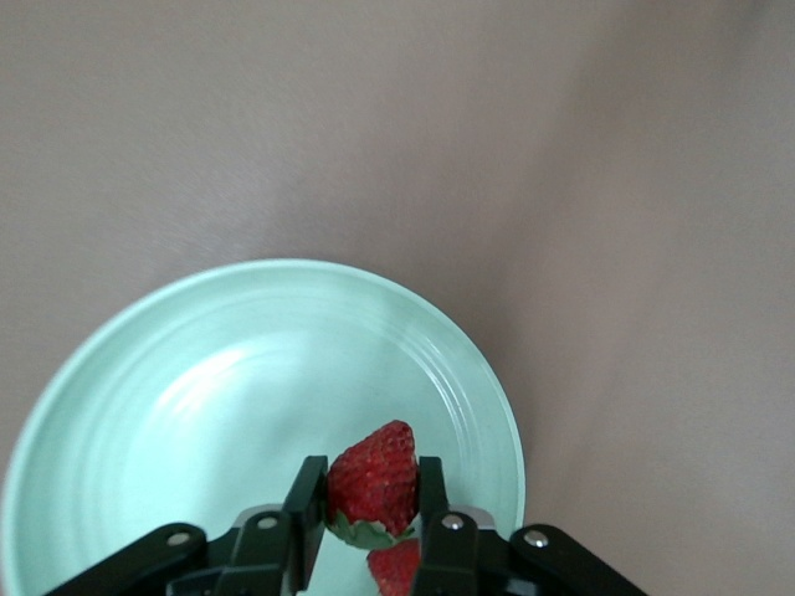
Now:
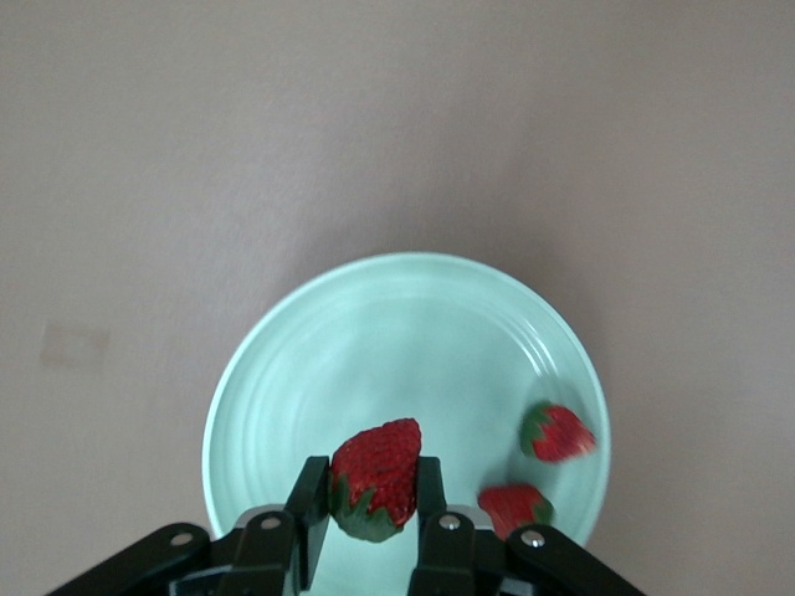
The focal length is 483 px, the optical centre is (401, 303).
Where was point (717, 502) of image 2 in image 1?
[641, 572]
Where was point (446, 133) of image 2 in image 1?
[368, 133]
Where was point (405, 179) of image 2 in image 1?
[316, 179]
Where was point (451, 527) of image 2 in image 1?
on the gripper
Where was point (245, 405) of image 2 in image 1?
[85, 429]
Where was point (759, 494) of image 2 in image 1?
[686, 565]
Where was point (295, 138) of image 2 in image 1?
[189, 118]
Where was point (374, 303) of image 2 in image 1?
[263, 317]
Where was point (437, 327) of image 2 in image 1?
[338, 351]
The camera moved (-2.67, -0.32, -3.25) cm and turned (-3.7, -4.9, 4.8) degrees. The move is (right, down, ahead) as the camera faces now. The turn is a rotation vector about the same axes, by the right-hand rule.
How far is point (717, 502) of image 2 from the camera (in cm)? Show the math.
In image 1: (641, 572)
Lens distortion: small
With the camera's turn undone = (641, 572) rotated by (3.7, 4.9, -4.8) degrees = (707, 522)
Shift in y = 522 - 502 = 20 px
Pixels from centre = 522 - 303 = 219 px
Depth = (focal length · move down - pixels from centre · move ahead) / shift = (483 · (-0.32) - 219 · (-3.25)) / 20 = (-154.56 - (-711.75)) / 20 = 557.19 / 20 = 27.9 cm
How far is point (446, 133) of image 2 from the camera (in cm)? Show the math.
In image 1: (368, 133)
Lens distortion: small
With the camera's turn undone = (368, 133) rotated by (3.7, 4.9, -4.8) degrees = (393, 99)
Shift in x = 393 - 446 = -53 px
Pixels from centre = 393 - 401 = -8 px
Depth = (focal length · move right - pixels from centre · move ahead) / shift = (483 · (-2.67) - (-8) · (-3.25)) / (-53) = (-1289.61 - 26) / (-53) = -1315.61 / (-53) = 24.8 cm
